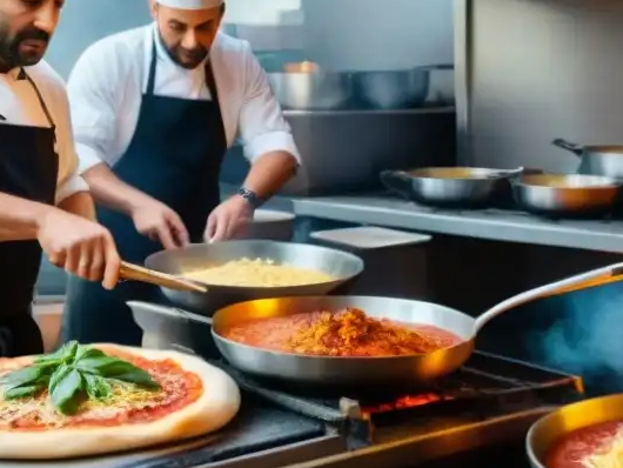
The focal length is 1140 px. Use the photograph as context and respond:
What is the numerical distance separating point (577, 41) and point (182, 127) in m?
1.23

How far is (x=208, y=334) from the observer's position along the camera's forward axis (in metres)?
2.05

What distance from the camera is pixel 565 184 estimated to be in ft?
9.86

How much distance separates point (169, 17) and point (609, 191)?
1.41m

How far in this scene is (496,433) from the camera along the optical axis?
160 centimetres

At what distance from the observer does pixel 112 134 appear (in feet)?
11.3

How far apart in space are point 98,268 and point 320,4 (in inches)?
136

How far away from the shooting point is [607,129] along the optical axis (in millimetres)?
3379

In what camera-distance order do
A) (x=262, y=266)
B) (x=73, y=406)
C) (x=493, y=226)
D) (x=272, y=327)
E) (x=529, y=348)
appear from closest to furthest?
(x=73, y=406)
(x=272, y=327)
(x=262, y=266)
(x=493, y=226)
(x=529, y=348)

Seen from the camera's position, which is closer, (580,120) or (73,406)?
(73,406)

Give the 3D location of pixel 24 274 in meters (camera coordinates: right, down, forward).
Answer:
(-0.63, 0.09, 2.51)

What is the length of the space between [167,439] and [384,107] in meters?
2.37

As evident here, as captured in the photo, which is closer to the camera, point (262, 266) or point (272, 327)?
point (272, 327)

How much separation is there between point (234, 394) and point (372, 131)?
2.08m

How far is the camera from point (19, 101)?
252cm

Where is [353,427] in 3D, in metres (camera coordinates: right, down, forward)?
(0.06, 0.26, 1.55)

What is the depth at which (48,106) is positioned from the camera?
262 cm

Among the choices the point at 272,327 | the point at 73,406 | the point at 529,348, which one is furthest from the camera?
the point at 529,348

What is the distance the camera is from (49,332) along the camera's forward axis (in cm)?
388

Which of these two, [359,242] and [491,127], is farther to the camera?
[491,127]

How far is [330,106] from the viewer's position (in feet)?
12.0

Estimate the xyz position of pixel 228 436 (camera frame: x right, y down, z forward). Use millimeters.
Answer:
(-112, 275, 1572)

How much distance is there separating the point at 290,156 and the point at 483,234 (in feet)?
2.58
